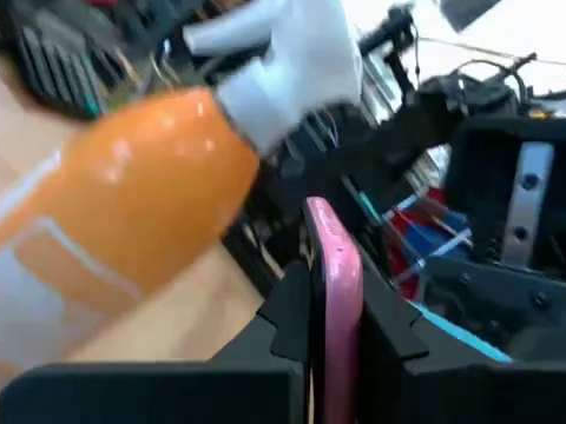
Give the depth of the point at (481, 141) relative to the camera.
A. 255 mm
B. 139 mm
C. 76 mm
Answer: B. 139 mm
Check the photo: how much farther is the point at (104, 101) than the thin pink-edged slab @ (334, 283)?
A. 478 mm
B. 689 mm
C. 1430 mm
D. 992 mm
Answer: A. 478 mm
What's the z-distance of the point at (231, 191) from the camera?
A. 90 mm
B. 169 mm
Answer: B. 169 mm
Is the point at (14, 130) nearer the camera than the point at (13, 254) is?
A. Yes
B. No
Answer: B. No
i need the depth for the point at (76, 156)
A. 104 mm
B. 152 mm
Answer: B. 152 mm
